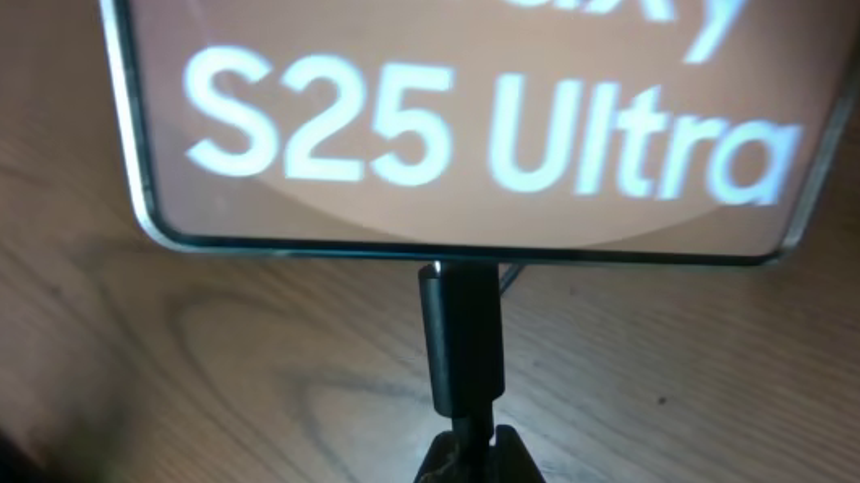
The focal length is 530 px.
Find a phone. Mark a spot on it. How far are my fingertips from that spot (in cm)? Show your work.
Where the fingertips would meet: at (460, 476), depth ≈ 9.5 cm
Phone: at (528, 128), depth ≈ 5.5 cm
Ahead = object depth − fingertip depth = 5.5 − 9.5 = -4.0 cm
Right of the fingertips ≈ 0.7 cm
Down from the fingertips ≈ -5.1 cm
Straight-line distance = √(ahead² + right² + down²) = √((-4.0)² + 0.7² + (-5.1)²) = 6.5 cm
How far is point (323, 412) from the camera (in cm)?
29.9
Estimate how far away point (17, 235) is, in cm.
40.8
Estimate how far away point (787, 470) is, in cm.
21.8
